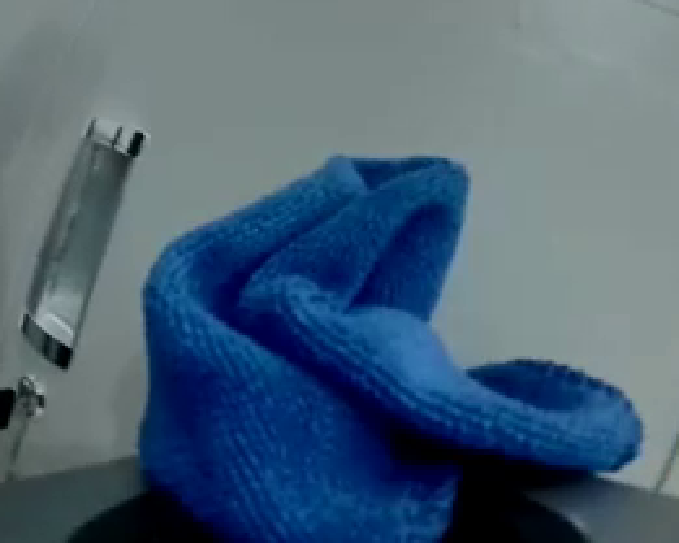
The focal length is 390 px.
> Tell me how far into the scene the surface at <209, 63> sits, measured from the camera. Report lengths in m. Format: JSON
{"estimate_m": 0.135}
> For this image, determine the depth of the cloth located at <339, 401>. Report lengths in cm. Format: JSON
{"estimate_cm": 6.7}
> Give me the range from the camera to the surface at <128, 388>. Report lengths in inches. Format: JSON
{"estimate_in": 5.3}
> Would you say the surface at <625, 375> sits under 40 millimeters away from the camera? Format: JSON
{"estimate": false}
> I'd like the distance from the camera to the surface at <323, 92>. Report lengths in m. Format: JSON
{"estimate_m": 0.121}
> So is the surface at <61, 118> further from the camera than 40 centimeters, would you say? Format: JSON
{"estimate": false}
